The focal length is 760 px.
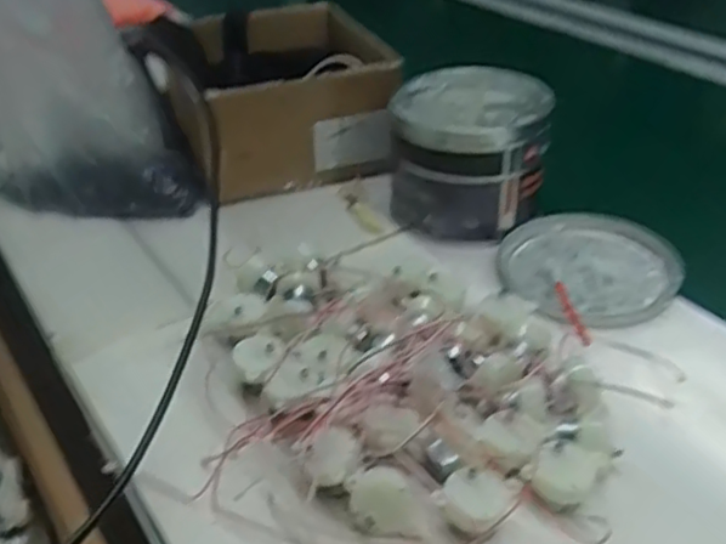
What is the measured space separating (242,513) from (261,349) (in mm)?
104

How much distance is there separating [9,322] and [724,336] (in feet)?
2.010

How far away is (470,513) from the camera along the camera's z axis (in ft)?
1.217

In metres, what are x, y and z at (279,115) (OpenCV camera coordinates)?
(-0.070, -0.131, 0.635)

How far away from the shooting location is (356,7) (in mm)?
1692

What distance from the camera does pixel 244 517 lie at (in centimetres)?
39.9

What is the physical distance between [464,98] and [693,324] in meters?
0.267

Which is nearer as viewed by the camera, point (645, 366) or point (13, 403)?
point (645, 366)

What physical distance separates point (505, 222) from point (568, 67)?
104.3 centimetres

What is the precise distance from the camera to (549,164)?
163.7 cm

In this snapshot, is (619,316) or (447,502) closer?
(447,502)

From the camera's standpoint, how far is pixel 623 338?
0.497m

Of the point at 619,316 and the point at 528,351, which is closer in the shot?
the point at 528,351

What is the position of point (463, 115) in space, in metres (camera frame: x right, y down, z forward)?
(0.087, -0.136, 0.657)

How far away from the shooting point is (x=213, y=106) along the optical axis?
0.582 meters

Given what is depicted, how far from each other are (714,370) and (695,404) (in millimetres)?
41

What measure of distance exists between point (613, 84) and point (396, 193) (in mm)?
1030

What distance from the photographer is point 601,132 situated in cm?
157.2

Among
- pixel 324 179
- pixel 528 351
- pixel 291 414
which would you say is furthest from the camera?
pixel 324 179

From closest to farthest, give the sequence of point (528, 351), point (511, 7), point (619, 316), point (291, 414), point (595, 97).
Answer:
1. point (291, 414)
2. point (528, 351)
3. point (619, 316)
4. point (511, 7)
5. point (595, 97)

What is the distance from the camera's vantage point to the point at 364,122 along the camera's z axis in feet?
2.196

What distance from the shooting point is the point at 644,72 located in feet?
4.879

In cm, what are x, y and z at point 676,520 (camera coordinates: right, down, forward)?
(16.0, 12.7, 38.6)
